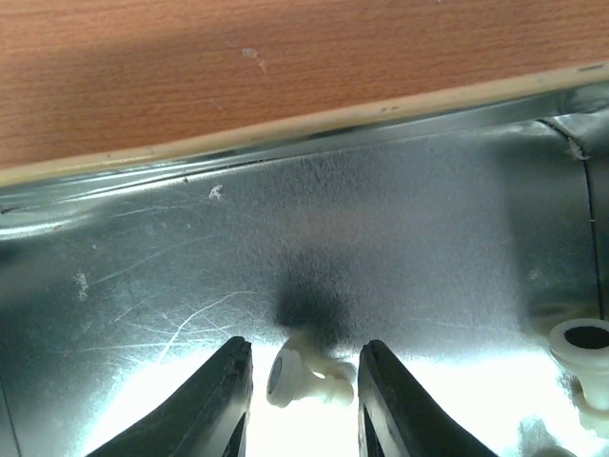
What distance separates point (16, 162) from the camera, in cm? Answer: 11.3
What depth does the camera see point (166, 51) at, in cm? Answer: 10.6
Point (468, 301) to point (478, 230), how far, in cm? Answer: 2.0
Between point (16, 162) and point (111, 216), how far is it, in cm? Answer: 3.6
